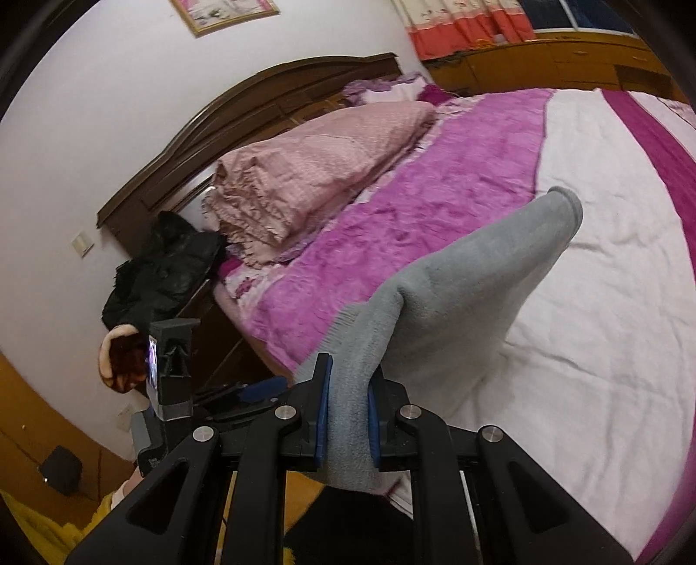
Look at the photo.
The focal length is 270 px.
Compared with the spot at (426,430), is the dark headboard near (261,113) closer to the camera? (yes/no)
no

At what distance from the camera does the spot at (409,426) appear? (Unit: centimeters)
roughly 7.1 cm

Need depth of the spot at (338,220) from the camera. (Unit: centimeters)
roughly 59.6 cm

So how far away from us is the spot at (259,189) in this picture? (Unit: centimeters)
roughly 63.8 cm

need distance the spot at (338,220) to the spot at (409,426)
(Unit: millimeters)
roughly 564 mm

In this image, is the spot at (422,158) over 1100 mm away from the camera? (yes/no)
no

